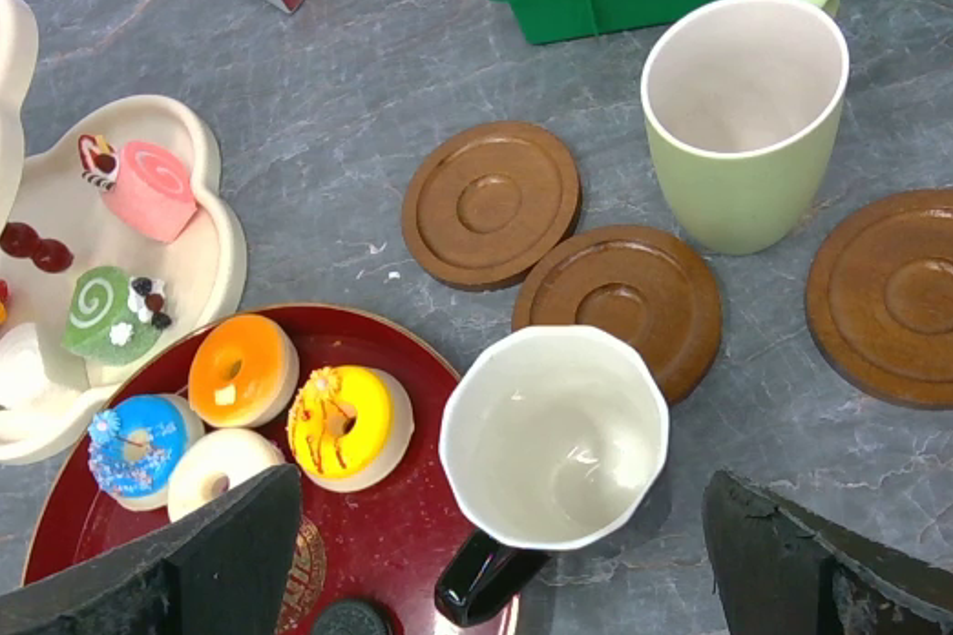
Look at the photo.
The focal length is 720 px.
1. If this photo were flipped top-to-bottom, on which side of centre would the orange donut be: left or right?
Left
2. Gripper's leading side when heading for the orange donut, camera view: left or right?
Left
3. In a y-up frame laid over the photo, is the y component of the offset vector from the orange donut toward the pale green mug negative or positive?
Positive
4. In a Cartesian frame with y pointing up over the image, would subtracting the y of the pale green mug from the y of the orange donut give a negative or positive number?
Negative
